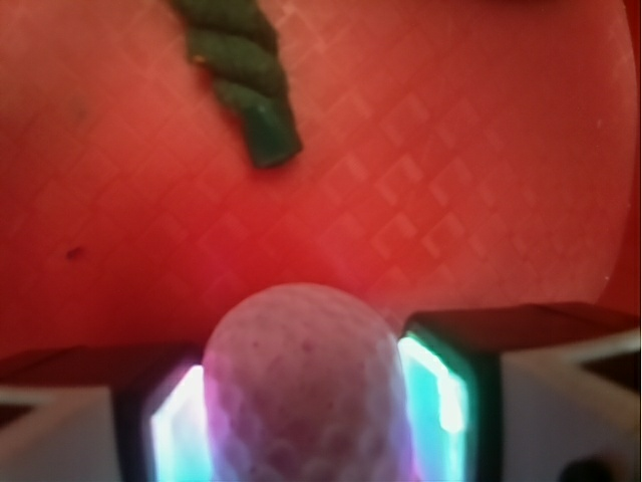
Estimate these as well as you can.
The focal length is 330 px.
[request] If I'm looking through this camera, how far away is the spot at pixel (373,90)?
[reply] 6.1 centimeters
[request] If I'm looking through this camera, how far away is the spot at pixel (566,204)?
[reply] 7.5 centimeters
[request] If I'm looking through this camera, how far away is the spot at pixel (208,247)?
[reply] 6.4 centimeters
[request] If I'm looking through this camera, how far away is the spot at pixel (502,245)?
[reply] 7.5 centimeters
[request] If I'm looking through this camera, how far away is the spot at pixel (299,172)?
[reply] 6.3 centimeters
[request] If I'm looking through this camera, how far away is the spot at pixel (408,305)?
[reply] 7.5 centimeters
